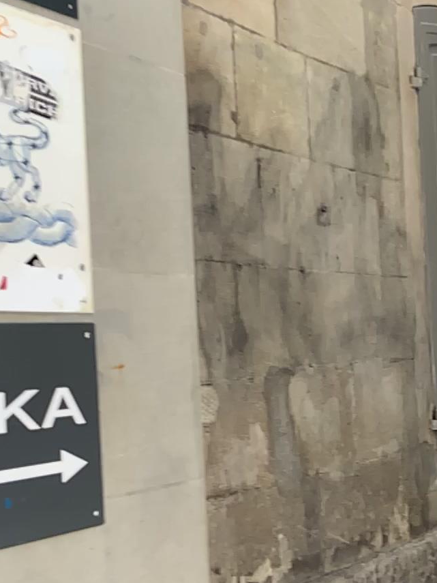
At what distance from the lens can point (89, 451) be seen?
2.17 metres

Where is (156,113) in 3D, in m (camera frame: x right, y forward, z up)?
(-0.14, 2.44, 0.39)

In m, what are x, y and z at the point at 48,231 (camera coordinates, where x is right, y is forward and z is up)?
(-0.32, 2.12, 0.11)

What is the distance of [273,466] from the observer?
288cm

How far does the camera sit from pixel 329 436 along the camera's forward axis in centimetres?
312

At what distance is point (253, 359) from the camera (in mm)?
2840

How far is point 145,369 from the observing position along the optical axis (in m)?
2.34

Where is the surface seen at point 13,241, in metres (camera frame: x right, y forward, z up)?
(-0.38, 2.04, 0.09)

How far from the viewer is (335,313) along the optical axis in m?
3.20

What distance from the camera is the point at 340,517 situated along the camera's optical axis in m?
3.12

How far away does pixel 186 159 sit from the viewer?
2.59 meters

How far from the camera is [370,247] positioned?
340 centimetres
